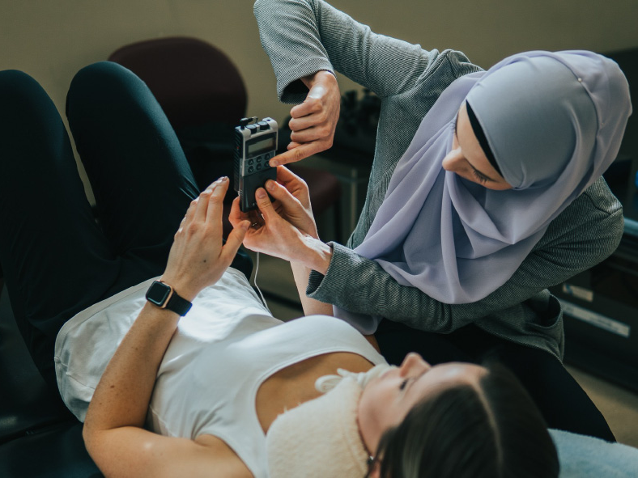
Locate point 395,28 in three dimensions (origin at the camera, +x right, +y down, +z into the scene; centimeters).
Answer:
(37, -101, 316)

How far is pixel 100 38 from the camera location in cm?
235

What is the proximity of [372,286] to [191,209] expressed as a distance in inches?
14.1

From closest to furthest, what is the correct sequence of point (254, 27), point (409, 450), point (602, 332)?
point (409, 450), point (602, 332), point (254, 27)

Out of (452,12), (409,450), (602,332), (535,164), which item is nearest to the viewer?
(409,450)

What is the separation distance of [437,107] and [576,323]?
1130 millimetres

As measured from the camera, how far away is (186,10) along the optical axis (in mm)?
2509

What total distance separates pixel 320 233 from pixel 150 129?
4.30 ft

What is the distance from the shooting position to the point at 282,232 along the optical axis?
1104 mm

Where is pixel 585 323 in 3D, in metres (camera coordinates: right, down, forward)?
(0.81, 0.26, 2.01)

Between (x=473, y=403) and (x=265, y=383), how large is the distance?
32 cm

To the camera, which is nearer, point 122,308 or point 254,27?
point 122,308

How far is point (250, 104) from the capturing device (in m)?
2.87

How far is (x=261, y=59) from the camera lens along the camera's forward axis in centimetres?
281

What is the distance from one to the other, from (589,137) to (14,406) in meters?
1.08

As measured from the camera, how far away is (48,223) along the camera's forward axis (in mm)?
1204

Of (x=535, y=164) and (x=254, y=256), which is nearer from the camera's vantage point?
(x=535, y=164)

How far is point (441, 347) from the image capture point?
125cm

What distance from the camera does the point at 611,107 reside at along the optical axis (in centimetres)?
99

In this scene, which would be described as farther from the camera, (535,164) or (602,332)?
(602,332)

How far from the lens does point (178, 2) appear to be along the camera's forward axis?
8.14 ft

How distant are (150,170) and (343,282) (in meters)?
0.45

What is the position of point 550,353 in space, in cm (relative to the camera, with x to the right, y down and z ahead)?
(44, 22, 126)
